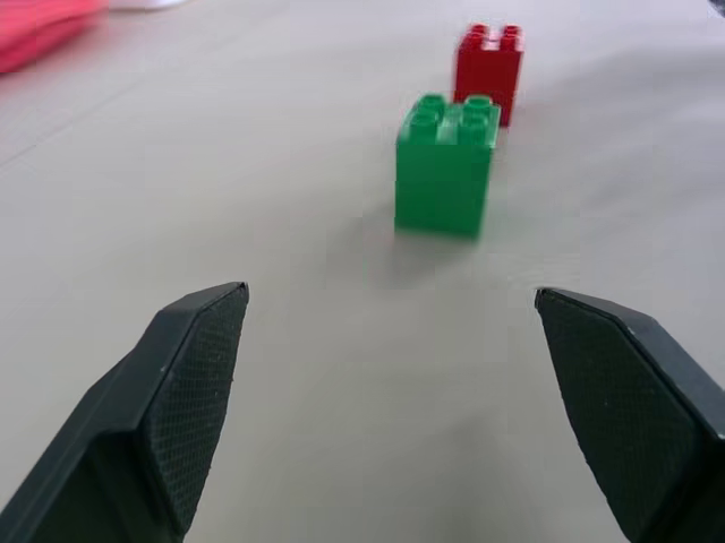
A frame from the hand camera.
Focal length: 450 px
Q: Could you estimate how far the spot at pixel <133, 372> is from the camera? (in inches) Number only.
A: 2.4
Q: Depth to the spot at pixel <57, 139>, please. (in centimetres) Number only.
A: 25.2
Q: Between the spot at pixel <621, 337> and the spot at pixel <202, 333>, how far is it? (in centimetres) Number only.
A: 6.8
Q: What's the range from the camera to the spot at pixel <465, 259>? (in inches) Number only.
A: 6.4
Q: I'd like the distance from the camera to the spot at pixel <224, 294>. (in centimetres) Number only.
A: 8.7
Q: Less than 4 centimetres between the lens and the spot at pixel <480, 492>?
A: no
